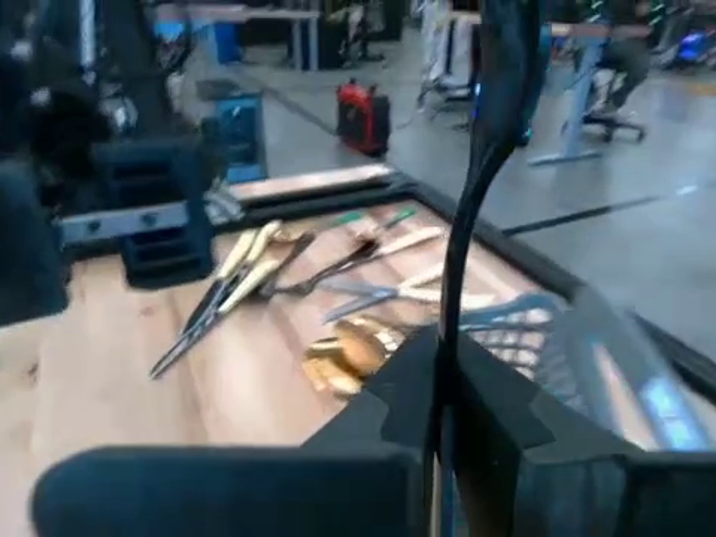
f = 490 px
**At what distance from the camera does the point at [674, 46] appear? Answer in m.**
4.475m

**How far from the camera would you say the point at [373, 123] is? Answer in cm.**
312.6cm

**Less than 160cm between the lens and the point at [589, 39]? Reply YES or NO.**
NO

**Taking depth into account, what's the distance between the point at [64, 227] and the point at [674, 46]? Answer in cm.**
578.0cm

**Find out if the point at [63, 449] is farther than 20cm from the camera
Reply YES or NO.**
YES

